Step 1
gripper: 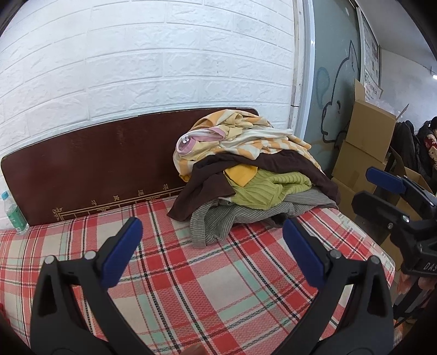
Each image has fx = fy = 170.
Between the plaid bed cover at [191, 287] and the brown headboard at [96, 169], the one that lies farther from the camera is the brown headboard.
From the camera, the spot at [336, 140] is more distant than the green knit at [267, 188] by 49.4 cm.
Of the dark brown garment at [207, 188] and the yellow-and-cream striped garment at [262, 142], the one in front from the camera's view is the dark brown garment.
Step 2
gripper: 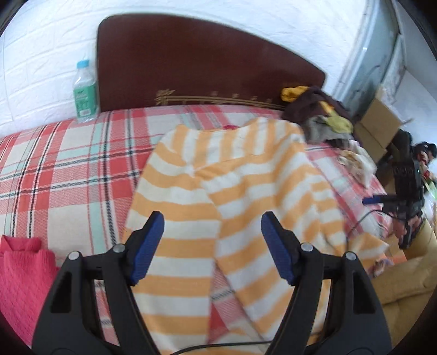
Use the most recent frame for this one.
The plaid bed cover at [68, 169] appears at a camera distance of 21.4 cm.
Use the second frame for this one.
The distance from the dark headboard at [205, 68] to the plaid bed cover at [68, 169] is 38.7 cm.
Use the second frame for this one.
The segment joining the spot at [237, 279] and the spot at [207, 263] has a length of 4.4 cm.
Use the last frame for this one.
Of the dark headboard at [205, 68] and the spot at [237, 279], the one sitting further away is the dark headboard at [205, 68].
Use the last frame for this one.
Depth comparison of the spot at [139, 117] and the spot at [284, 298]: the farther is the spot at [139, 117].
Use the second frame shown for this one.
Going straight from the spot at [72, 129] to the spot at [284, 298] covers 50.4 cm.
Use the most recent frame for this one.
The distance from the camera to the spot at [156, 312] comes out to 13.2 cm.
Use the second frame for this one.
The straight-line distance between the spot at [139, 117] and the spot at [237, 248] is 32.8 cm.
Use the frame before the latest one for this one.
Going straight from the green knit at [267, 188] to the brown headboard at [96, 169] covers 41.4 cm.
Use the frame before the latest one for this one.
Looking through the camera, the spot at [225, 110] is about 39.7 cm away.
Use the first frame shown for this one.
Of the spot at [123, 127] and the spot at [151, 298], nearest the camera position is the spot at [151, 298].
